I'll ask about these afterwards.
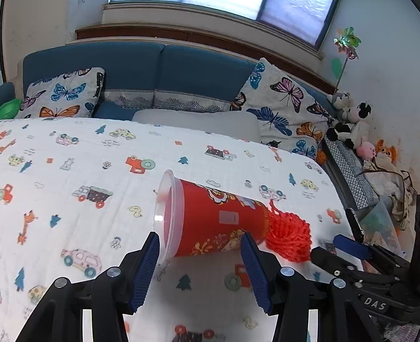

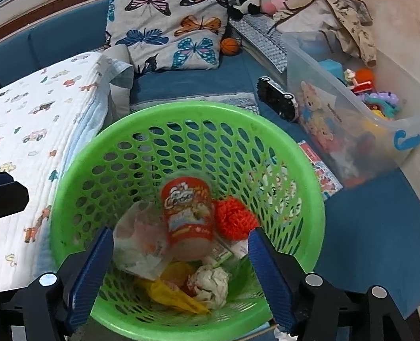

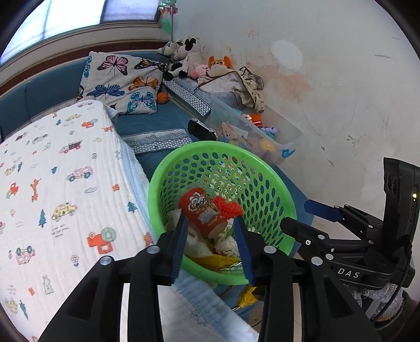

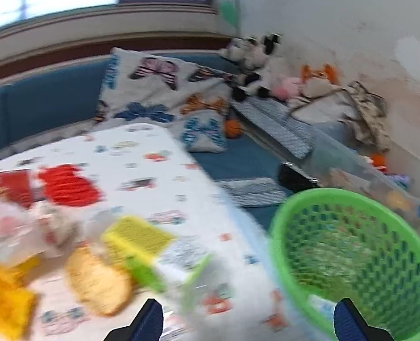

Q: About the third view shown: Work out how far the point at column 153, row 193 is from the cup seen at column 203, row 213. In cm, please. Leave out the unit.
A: 15.3
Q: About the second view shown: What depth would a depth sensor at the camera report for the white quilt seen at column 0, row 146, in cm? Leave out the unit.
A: 30.3
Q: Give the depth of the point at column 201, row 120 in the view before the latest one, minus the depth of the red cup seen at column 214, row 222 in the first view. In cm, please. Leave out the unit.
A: 73.7
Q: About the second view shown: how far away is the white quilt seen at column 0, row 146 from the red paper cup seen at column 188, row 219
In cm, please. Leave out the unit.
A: 34.6
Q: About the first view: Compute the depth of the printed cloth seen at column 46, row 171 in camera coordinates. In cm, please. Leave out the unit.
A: 21.2
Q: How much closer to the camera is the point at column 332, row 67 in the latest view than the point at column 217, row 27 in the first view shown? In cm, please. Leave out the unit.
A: 20.7
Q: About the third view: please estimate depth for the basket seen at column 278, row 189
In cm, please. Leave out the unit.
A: 32.2
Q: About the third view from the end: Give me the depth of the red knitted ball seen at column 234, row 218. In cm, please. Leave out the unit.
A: 34.3
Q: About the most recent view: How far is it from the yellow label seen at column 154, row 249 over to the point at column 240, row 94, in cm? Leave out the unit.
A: 118.9
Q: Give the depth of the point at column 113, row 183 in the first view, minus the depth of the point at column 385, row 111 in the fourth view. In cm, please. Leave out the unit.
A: -62.3
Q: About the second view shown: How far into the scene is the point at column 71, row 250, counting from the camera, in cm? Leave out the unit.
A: 20.1
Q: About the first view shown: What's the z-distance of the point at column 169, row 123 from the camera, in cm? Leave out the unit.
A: 79.1
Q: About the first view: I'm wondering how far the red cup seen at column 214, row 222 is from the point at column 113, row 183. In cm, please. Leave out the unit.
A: 15.9
